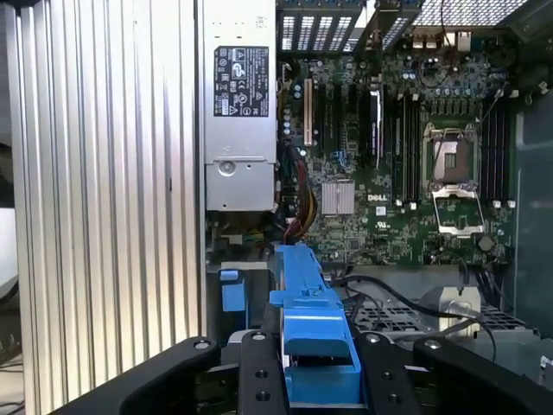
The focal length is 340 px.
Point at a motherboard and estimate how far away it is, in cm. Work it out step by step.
Location: (455, 140)
Opposite edges: (396, 53), (400, 264)
Size in the image = √((400 - 396)² + (264 - 53)²) = 211 px
True size ≈ 29.1 cm
Depth = focal length · true size / size in the image = 340 · 29.1 / 211 = 46.9 cm
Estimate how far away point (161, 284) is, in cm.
50.0
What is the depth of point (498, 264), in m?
0.488
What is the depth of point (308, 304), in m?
0.119
